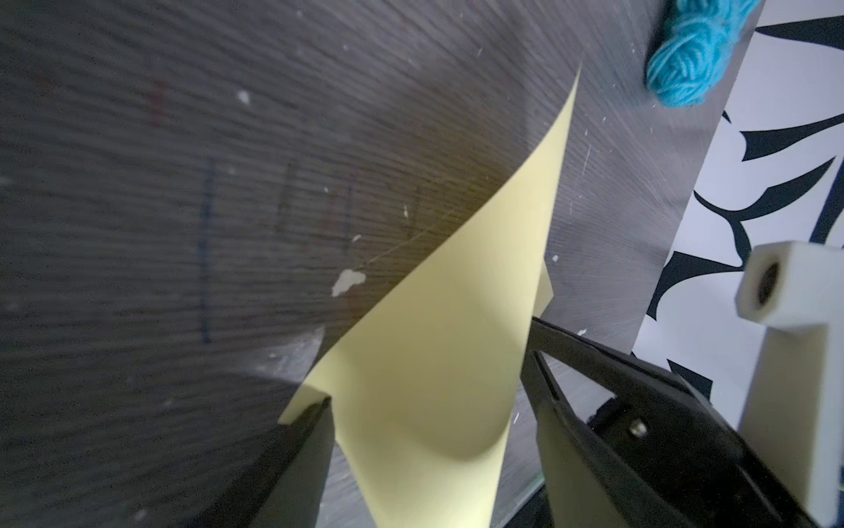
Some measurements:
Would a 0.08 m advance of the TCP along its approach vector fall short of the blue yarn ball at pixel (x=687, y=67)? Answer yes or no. Yes
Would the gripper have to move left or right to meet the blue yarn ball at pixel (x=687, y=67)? Right
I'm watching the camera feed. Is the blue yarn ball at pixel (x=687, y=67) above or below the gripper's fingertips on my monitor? Above
